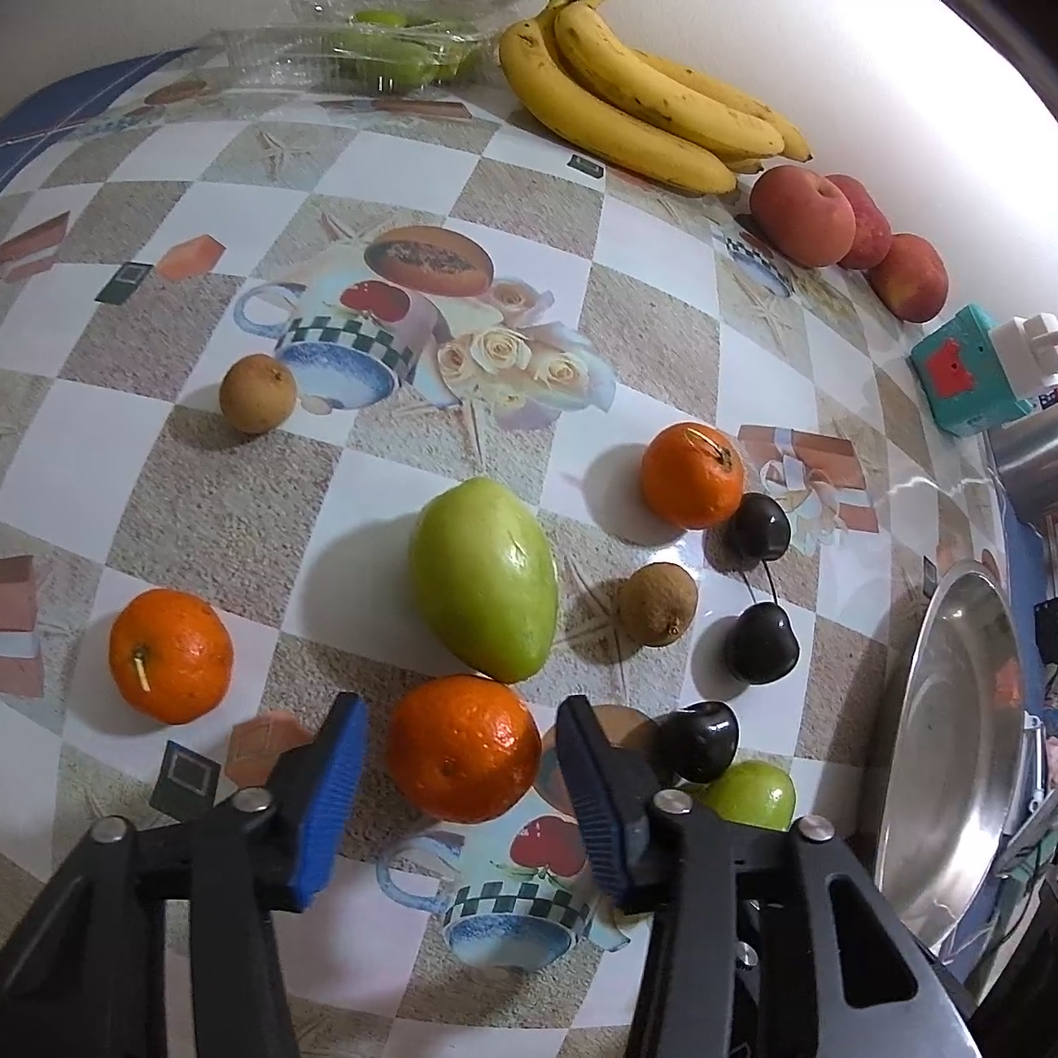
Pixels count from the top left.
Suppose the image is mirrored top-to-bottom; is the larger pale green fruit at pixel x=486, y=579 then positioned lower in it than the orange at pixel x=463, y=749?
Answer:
yes
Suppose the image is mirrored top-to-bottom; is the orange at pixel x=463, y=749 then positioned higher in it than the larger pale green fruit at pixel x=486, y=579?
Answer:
yes
